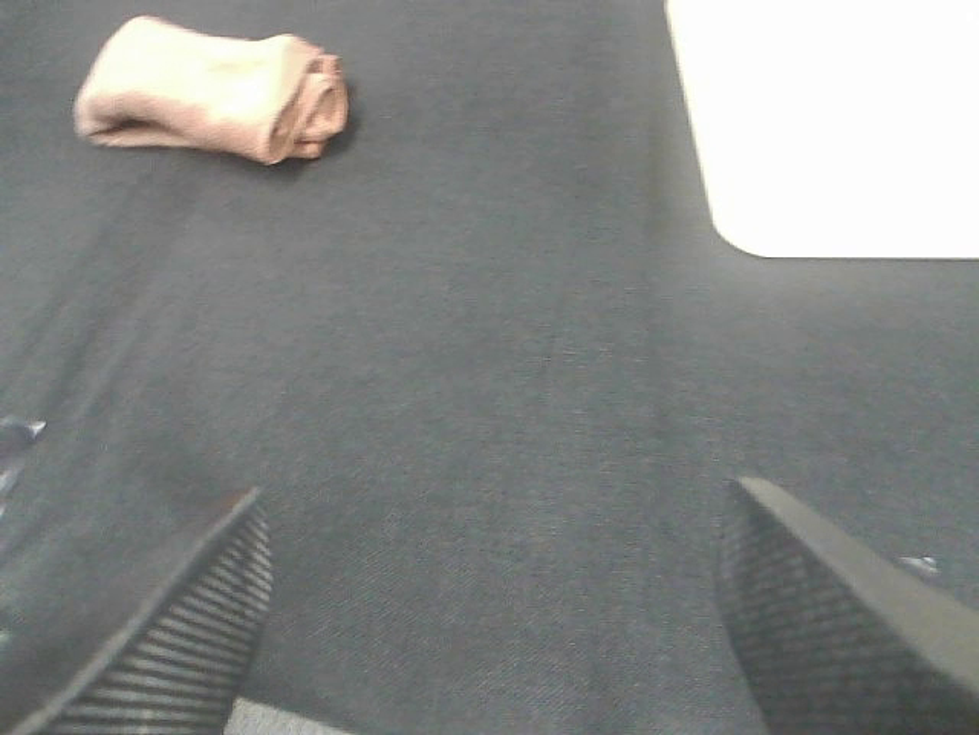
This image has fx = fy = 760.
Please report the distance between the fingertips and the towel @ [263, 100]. 17 inches.
